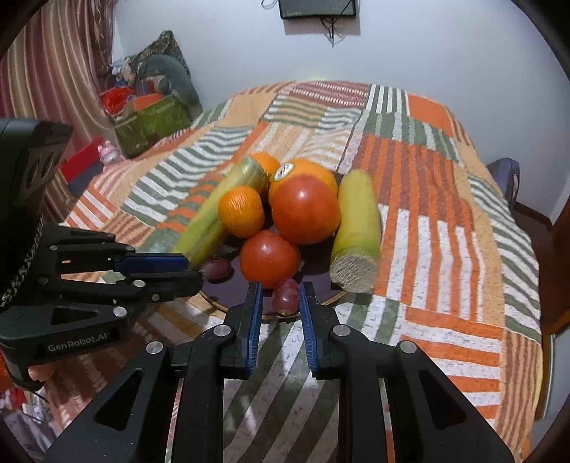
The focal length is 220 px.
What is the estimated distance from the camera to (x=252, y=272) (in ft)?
0.520

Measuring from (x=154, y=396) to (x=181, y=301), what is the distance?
14.3cm

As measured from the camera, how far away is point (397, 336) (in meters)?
0.132

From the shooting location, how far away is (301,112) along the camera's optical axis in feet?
1.344

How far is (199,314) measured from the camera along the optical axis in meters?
0.168

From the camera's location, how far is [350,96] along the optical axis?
0.439 metres

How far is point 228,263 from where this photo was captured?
0.618ft

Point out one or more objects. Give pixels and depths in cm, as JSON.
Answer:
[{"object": "dark purple plate", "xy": [228, 288], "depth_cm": 17.5}]

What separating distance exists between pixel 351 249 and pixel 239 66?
4.798 ft

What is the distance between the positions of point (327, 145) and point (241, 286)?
253mm

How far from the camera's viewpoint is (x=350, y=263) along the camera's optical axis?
131 mm

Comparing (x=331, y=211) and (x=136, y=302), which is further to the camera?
(x=331, y=211)

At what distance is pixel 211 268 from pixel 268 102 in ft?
1.389

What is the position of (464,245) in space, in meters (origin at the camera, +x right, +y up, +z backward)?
(0.189, -0.009, -0.165)

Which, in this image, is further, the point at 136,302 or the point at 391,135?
the point at 391,135

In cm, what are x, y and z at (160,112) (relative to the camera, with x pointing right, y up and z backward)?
(-80.3, 84.2, -117.2)

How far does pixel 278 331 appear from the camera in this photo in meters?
0.145

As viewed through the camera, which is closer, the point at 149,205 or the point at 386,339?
the point at 386,339
